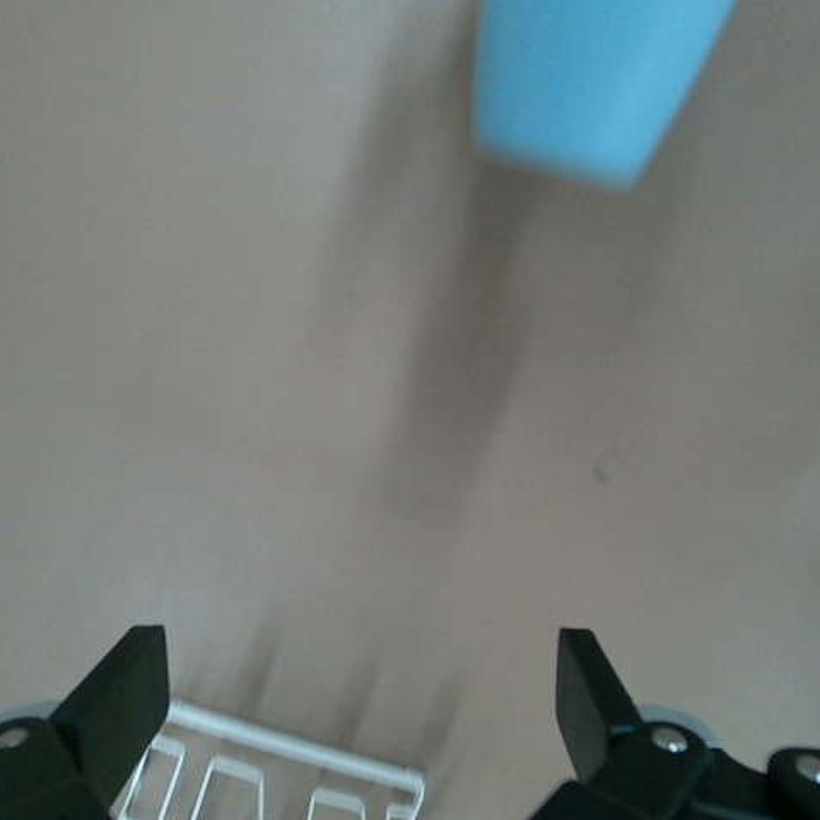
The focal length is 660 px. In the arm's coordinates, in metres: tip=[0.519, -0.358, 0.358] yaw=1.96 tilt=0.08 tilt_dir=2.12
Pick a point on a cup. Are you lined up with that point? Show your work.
Cup: pixel (595, 77)
Spot straight below the gripper: (353, 463)
Offset right in the image ≈ 0.103 m
Offset up in the image ≈ 0.193 m
Image right, in the arm's axes = (cos(yaw), sin(yaw)) = (cos(1.96), sin(1.96)) = (-0.379, 0.925)
Image up, in the arm's axes = (-sin(yaw), cos(yaw)) = (-0.925, -0.379)
Move = offset right · image right + offset up · image up = 0.103 · (-0.379, 0.925) + 0.193 · (-0.925, -0.379) = (-0.218, 0.022) m
New position = tip + move = (0.519, -0.358) + (-0.218, 0.022) = (0.301, -0.336) m
Length of the move = √((-0.218)² + 0.022²) = 0.219 m
Lined up (within 0.02 m)? 0.219 ≥ 0.02, so no
